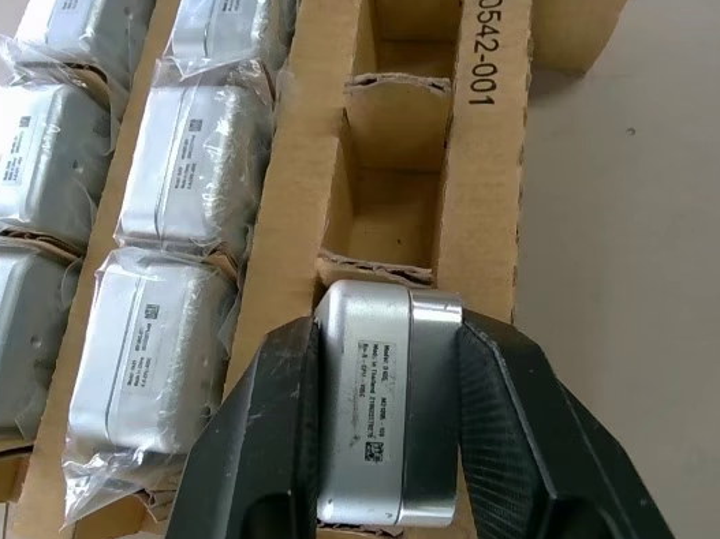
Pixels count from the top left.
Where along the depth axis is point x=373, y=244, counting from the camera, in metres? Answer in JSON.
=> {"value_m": 0.15}
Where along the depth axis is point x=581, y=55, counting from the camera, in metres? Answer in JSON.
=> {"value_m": 0.17}
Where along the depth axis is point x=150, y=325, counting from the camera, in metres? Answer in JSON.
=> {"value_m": 0.11}
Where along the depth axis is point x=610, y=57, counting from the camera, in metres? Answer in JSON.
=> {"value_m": 0.17}
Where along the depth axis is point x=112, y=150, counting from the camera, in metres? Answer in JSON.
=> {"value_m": 0.14}
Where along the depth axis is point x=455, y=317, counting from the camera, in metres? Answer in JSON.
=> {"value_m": 0.09}
